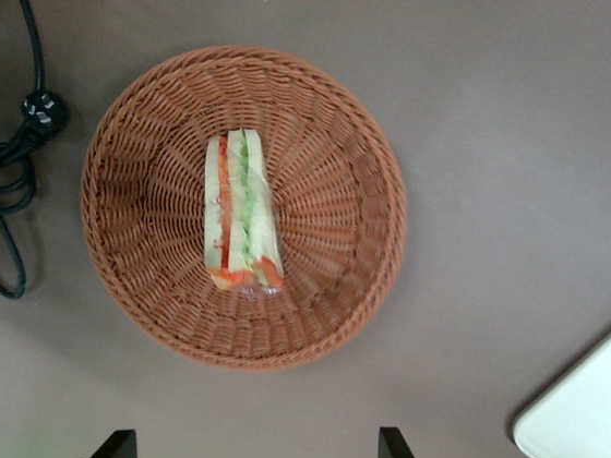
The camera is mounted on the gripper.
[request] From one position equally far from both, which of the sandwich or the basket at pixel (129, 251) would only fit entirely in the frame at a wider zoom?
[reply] The basket.
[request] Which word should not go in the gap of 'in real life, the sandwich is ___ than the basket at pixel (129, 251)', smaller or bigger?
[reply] Bigger.
